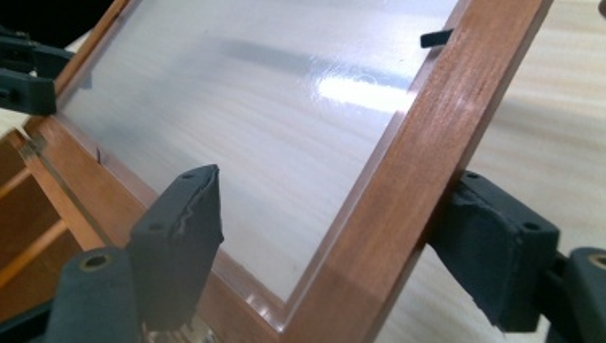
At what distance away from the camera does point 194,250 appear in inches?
3.01

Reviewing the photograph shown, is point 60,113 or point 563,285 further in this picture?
point 60,113

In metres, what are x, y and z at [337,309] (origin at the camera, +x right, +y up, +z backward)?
(0.008, -0.031, -0.078)

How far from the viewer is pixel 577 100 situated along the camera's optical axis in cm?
17.0

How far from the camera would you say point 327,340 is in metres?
0.077

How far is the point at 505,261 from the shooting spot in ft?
0.221

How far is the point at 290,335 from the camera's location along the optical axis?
0.259 feet

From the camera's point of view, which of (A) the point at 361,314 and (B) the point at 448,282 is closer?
(A) the point at 361,314

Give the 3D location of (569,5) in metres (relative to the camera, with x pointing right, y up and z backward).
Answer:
(0.161, 0.100, -0.213)

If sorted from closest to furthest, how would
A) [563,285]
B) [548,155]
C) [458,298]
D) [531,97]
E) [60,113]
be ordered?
1. [563,285]
2. [458,298]
3. [548,155]
4. [531,97]
5. [60,113]

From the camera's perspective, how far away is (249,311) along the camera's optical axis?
0.084 meters

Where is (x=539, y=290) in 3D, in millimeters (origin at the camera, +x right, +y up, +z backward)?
(45, -23, -67)

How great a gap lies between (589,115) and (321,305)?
0.534 feet

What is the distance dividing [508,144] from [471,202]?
111mm

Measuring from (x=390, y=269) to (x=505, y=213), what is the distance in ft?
0.082

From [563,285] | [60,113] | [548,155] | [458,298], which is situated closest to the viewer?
[563,285]

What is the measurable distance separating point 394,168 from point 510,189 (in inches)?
3.99

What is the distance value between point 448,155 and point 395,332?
0.086 meters

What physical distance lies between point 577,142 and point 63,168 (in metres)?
0.244

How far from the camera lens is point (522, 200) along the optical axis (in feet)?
0.486

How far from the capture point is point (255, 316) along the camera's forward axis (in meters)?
0.083

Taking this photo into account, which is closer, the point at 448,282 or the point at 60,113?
the point at 448,282

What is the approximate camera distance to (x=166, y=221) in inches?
2.74
